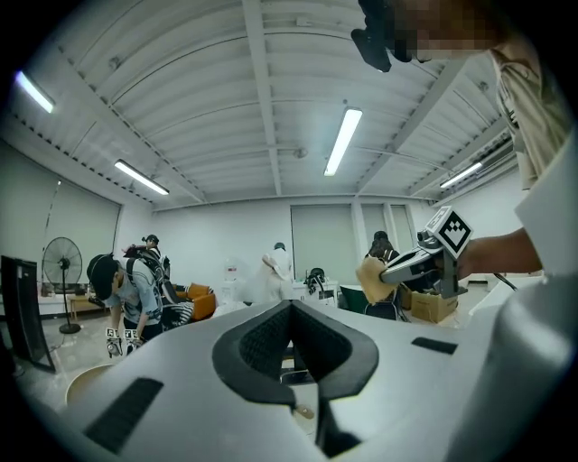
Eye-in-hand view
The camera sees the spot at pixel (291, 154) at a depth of 2.07m.
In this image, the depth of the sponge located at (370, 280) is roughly 0.25m.
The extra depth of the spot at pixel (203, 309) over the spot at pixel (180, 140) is 0.84m.
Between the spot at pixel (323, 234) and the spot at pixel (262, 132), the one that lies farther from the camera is the spot at pixel (323, 234).
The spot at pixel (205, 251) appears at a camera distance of 2.95m.
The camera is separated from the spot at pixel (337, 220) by 3.26m.
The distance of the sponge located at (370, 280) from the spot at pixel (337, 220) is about 3.21m.
